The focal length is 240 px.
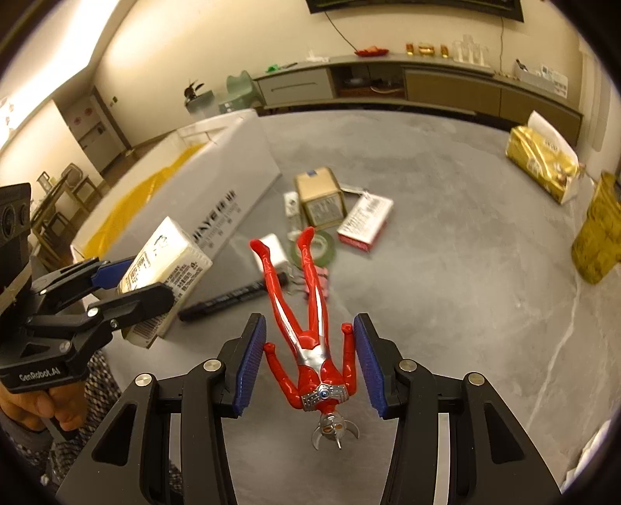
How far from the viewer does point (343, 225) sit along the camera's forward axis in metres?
0.252

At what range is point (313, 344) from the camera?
107 mm

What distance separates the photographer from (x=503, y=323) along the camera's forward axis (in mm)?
154

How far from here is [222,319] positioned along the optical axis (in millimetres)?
239

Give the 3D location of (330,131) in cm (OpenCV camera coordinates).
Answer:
(4.7, -25.1, 43.3)

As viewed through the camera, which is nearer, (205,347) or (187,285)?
(187,285)

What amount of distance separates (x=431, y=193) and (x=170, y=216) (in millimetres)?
313

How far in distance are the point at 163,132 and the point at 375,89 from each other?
348.3cm

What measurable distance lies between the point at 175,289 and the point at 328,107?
1.933 m

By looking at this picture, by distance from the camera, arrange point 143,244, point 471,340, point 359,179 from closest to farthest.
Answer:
point 471,340 → point 143,244 → point 359,179

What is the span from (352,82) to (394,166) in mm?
1445

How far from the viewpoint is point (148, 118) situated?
2.852 meters

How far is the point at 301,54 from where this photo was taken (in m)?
1.393

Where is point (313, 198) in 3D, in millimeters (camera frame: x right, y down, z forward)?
(7, -61, 244)

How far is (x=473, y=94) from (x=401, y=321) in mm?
1402

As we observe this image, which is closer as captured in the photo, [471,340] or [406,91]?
[471,340]

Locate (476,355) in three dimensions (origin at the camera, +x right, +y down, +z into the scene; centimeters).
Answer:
(14.0, 8.2, 14.9)

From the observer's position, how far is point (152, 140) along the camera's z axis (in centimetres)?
333.6

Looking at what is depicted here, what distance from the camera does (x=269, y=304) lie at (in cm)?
23.6

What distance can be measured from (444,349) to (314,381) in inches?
5.10

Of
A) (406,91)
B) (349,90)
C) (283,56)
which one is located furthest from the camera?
(283,56)

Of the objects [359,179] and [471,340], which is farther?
[359,179]

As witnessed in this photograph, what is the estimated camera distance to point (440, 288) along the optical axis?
0.195 m
